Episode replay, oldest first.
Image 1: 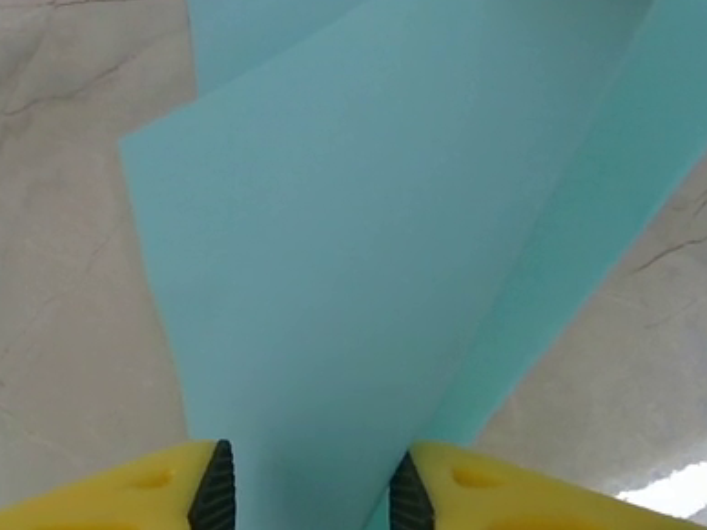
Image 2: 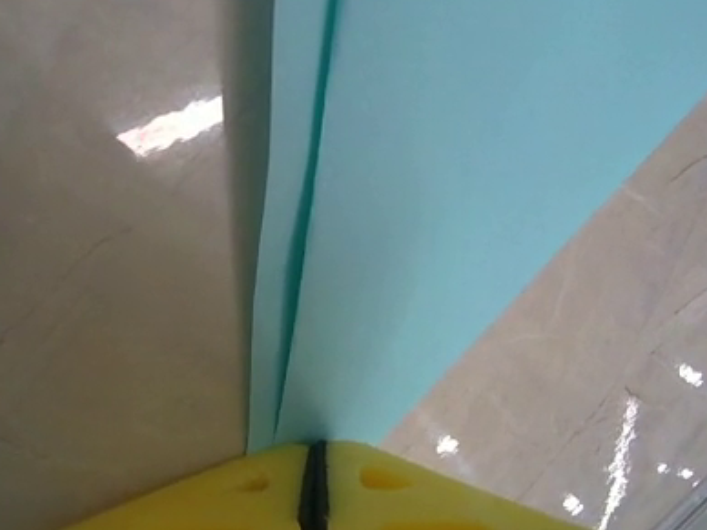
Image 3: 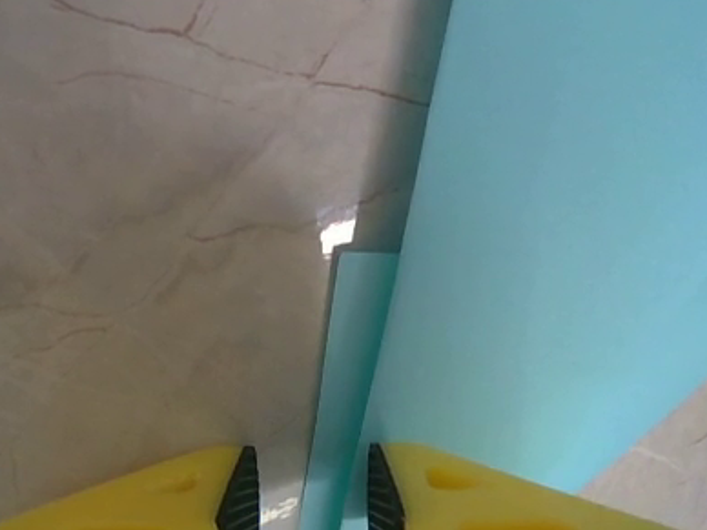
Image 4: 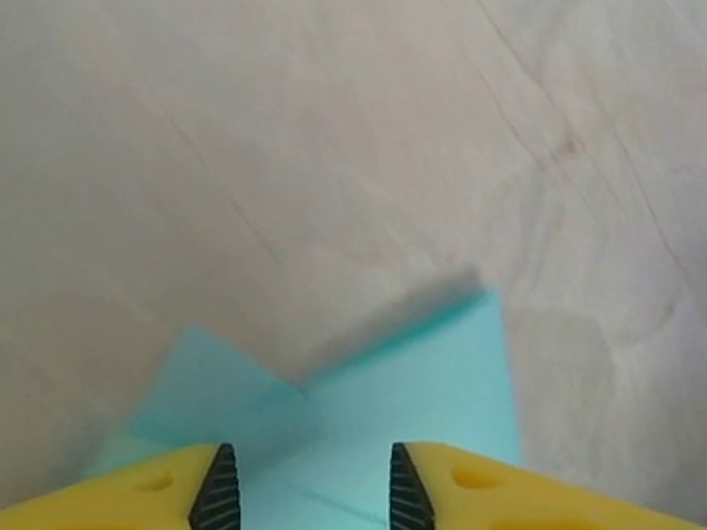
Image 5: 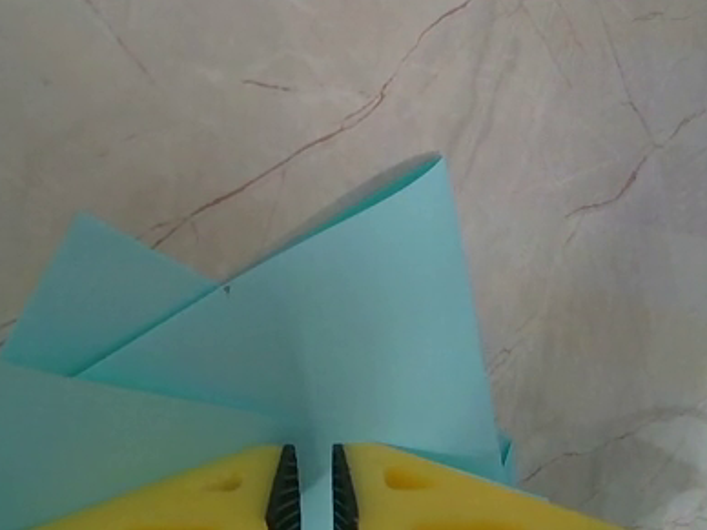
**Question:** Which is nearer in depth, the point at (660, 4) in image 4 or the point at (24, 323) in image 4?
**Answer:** It's the point at (24, 323) in image 4.

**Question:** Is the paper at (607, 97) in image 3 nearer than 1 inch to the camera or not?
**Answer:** No.

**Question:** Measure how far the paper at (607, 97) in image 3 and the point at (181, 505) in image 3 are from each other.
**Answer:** Looks like 2.7 inches.

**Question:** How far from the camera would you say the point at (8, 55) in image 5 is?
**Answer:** The point at (8, 55) in image 5 sits about 2.4 inches away.

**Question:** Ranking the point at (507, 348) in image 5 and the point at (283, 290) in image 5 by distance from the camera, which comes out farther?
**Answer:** The point at (507, 348) in image 5 is further.

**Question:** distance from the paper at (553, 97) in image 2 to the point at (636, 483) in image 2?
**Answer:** roughly 5.2 inches

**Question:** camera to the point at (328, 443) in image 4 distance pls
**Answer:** The camera is 4.2 inches from the point at (328, 443) in image 4.

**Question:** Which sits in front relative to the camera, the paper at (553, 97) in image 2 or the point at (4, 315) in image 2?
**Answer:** The nearer one is the point at (4, 315) in image 2.

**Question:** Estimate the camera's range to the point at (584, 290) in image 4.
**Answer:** It's 5.7 inches away.

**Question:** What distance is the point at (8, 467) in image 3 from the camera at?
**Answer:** That's 3.1 inches.

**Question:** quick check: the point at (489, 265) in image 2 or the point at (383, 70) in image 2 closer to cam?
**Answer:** The point at (383, 70) in image 2 is the nearer one.

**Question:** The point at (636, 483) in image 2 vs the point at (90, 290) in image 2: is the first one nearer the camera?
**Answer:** No.

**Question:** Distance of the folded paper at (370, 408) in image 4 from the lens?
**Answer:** I'd estimate 4.4 inches.

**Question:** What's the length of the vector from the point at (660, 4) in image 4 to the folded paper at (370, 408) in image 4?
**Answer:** My estimate is 4.1 inches.

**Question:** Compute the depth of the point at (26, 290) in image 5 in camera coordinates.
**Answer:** I'd estimate 2.7 inches.

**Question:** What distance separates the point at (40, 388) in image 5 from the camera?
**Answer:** The camera is 2.8 inches from the point at (40, 388) in image 5.

